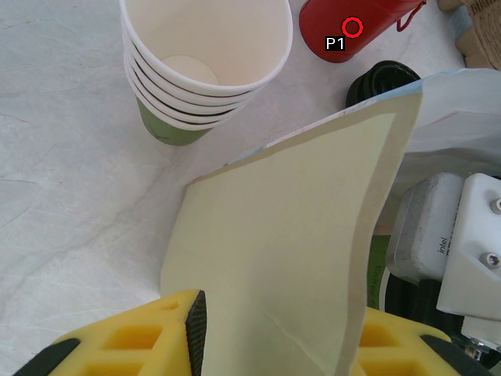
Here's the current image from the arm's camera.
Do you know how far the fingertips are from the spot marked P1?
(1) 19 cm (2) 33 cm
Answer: (2)
